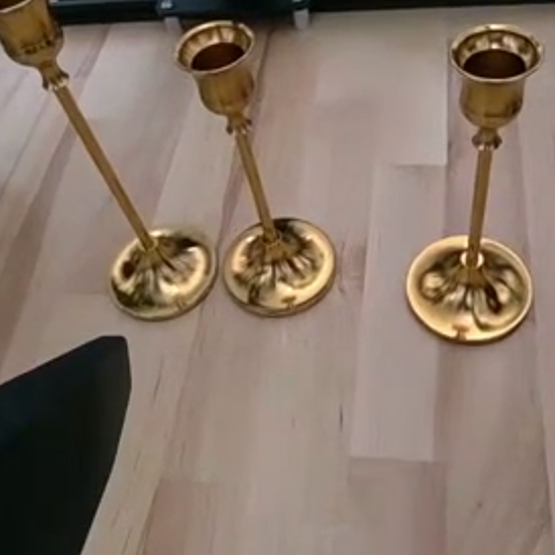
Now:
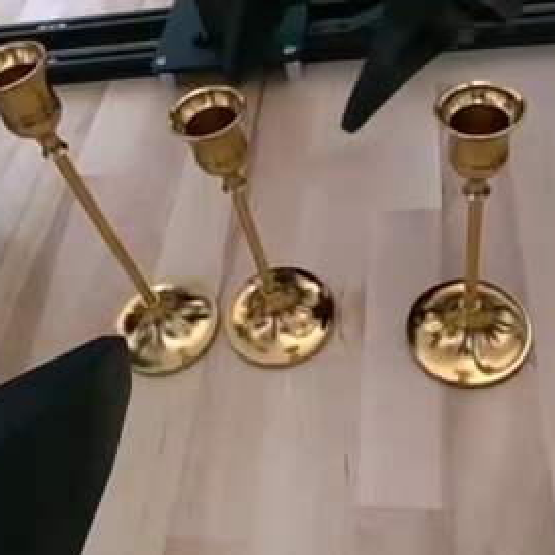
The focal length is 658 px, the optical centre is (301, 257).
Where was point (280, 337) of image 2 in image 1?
[278, 286]
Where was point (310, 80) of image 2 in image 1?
[318, 30]
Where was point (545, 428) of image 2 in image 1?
[541, 386]
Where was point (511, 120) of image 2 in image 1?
[527, 66]
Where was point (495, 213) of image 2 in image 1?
[502, 169]
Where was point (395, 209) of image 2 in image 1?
[400, 164]
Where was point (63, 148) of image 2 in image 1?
[65, 80]
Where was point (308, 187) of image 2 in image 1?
[313, 138]
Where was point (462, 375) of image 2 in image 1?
[461, 331]
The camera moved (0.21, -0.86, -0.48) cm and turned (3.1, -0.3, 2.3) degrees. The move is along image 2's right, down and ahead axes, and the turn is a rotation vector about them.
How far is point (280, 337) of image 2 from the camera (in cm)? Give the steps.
In image 1: (278, 286)
Lens distortion: small
Corrected for the turn = (278, 286) rotated by (-3.1, 0.3, -2.3) degrees = (283, 323)
Disparity in y = 323 - 337 = -14 px
Pixels from centre = 323 - 257 = 66 px
Depth = (focal length · move down - pixels from centre · move ahead) / disparity = (658 · (-0.86) - 66 · (-0.48)) / (-14) = (-565.88 - (-31.68)) / (-14) = -534.2 / (-14) = 38.2 cm
